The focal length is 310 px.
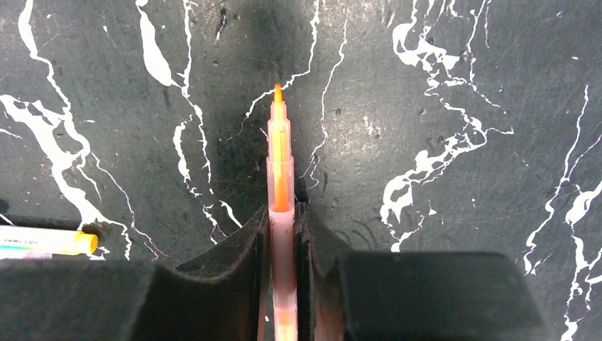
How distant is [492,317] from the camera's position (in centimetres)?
3.0

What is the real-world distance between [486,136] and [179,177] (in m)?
0.14

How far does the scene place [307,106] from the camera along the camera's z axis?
0.431 ft

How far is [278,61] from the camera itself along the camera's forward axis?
0.12 meters

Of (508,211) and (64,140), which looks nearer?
(64,140)

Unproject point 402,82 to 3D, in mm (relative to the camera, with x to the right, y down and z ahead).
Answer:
(43, -39, 131)

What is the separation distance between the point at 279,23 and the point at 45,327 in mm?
114

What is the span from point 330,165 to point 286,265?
49 millimetres

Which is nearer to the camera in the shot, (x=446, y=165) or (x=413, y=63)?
(x=413, y=63)

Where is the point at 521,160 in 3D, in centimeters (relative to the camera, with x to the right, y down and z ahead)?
(11.0, -0.6, 15.2)

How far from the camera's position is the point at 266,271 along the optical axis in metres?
0.11

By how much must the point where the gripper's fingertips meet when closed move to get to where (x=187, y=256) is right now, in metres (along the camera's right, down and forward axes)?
(-0.051, 0.026, 0.010)

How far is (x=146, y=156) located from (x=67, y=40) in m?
0.05

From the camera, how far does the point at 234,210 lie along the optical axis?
0.491ft

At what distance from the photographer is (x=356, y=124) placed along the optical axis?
5.37 inches

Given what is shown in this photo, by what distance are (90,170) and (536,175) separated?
0.705 feet

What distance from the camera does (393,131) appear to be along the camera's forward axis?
0.457ft

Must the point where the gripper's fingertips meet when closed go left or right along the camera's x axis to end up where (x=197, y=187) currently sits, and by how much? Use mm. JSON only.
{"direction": "left", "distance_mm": 40}

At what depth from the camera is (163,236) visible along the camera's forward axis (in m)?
0.15

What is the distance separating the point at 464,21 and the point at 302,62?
0.07 meters

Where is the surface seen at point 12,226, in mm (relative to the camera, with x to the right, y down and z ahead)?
(-135, 25, 143)

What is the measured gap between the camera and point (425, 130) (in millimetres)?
141

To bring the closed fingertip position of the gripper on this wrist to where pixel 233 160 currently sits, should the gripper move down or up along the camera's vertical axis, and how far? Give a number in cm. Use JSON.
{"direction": "up", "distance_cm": 2.3}

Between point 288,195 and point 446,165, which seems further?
point 446,165

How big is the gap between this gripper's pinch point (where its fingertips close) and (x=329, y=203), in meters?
0.02
